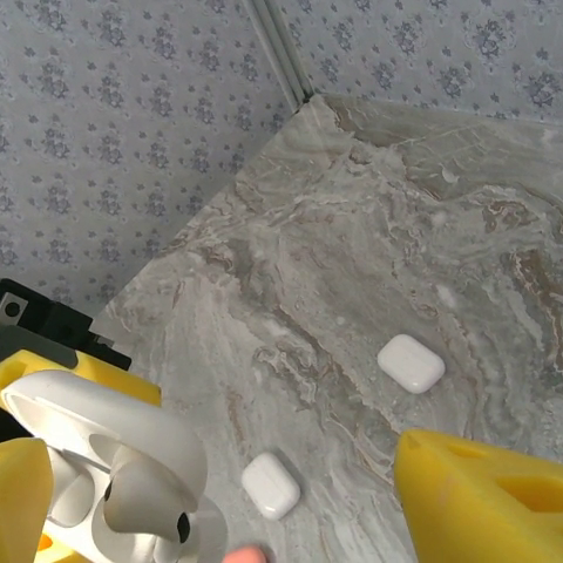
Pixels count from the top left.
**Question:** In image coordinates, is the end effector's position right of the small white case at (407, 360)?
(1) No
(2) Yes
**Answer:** (1) No

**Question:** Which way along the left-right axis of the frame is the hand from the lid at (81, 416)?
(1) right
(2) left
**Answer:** (1) right

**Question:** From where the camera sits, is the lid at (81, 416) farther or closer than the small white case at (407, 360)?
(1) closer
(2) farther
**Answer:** (1) closer

